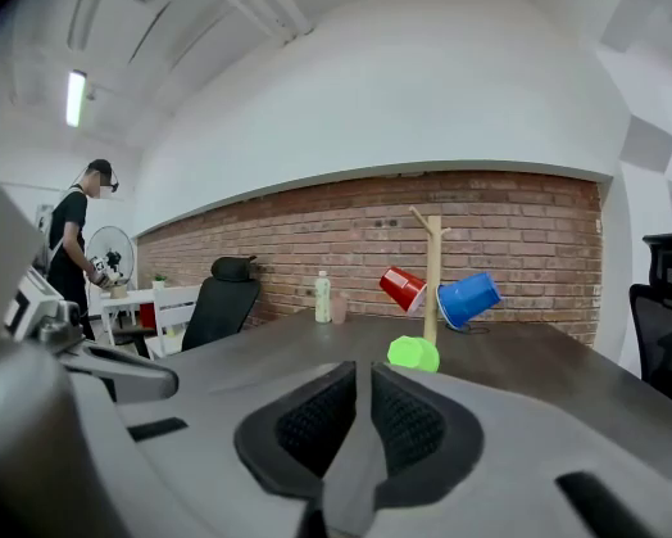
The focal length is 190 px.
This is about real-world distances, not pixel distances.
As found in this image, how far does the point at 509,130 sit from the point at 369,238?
2.607 ft

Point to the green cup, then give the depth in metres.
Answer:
(414,353), 0.229 metres

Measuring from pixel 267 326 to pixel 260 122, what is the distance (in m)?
1.25

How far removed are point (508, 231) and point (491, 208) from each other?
0.13 m

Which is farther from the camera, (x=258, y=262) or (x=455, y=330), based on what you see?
(x=258, y=262)

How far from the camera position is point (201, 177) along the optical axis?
1.39 m

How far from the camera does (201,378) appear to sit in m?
0.38

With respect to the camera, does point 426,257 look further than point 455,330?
Yes

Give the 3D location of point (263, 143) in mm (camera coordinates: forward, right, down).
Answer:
(1051, -464, -770)

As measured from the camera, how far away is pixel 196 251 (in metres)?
1.66

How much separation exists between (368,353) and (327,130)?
1007mm

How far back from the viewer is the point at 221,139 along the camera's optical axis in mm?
1281

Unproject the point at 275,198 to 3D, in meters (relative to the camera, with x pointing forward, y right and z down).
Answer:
(1.187, -0.396, -0.449)

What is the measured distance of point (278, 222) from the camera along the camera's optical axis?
1172 mm

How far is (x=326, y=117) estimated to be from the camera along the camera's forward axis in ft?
2.81

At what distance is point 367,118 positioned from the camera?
29.93 inches

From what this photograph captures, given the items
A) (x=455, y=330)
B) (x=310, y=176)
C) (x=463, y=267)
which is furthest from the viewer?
(x=310, y=176)

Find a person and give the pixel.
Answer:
[78, 240]

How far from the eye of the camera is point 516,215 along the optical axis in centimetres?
61.2
